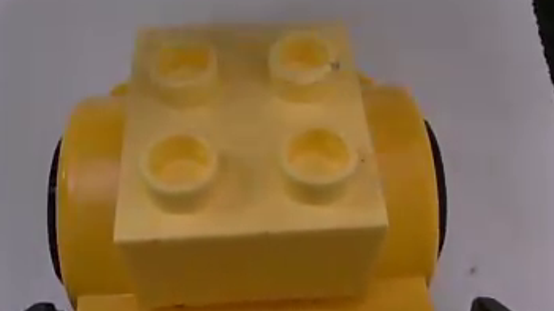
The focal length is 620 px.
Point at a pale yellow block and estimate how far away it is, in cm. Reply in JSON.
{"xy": [247, 174], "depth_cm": 7.6}
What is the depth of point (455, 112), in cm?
13.5
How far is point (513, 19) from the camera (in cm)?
15.3
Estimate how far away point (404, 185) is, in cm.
8.9
